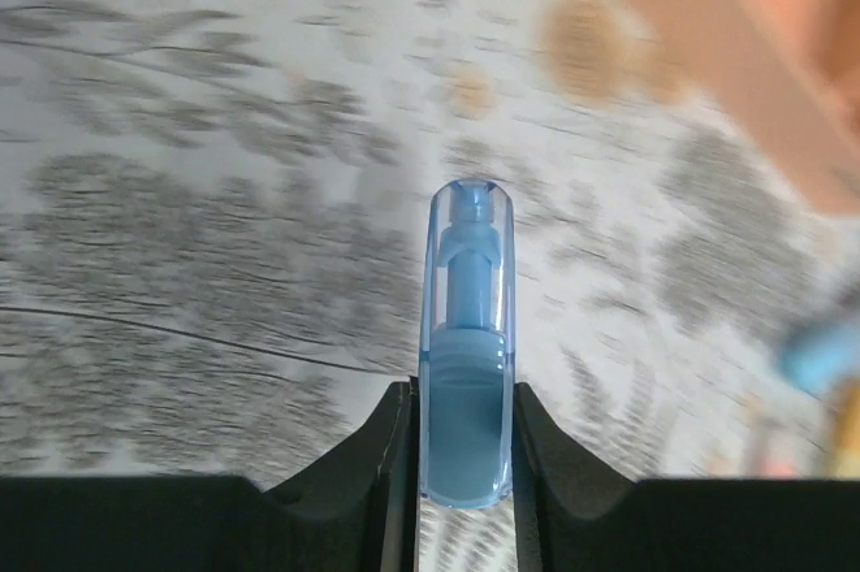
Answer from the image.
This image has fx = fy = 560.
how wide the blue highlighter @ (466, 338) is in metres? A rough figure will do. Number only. 0.02
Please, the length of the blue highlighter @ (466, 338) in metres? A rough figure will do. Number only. 0.08
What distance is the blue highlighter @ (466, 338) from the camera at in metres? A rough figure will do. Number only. 0.14
